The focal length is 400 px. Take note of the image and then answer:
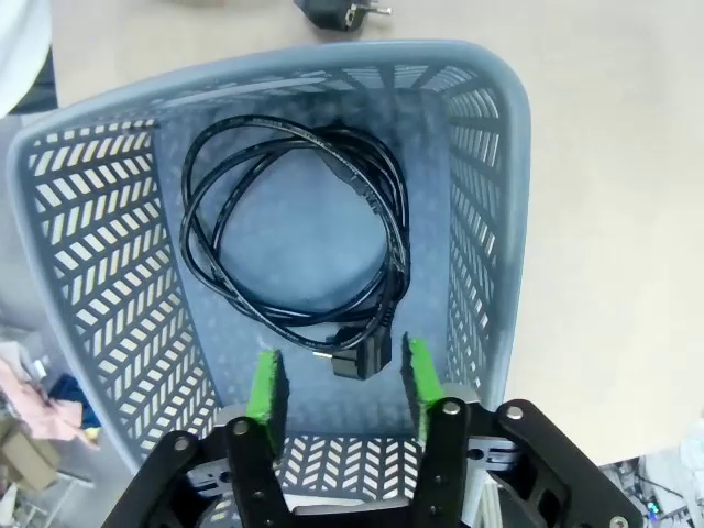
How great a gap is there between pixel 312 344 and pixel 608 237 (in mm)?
223

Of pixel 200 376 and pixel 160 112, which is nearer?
pixel 160 112

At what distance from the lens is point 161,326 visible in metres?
0.262

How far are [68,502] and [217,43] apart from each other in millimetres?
3677

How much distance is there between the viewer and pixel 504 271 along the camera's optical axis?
0.135 m

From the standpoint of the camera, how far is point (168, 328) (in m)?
0.272

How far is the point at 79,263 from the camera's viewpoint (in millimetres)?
185

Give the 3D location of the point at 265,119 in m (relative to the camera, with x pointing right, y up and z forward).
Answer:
(-0.048, 0.082, 0.204)

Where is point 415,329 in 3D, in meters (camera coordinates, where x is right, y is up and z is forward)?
(0.045, -0.043, 0.288)

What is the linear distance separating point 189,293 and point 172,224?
0.186 feet

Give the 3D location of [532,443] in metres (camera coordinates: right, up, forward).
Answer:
(0.046, -0.045, 0.090)

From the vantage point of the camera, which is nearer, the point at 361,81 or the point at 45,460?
the point at 361,81

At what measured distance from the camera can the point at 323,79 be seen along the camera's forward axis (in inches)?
5.96

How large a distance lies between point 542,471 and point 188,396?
28.1 centimetres

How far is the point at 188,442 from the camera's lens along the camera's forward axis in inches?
3.78

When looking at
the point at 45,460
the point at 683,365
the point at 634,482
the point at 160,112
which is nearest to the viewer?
the point at 160,112

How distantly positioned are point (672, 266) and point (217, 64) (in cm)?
33.0

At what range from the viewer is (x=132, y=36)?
219 mm

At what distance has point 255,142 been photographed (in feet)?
0.799

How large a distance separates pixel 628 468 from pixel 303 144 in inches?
77.70

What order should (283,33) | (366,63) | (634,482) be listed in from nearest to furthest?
1. (366,63)
2. (283,33)
3. (634,482)

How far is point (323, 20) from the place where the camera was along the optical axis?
0.186 metres
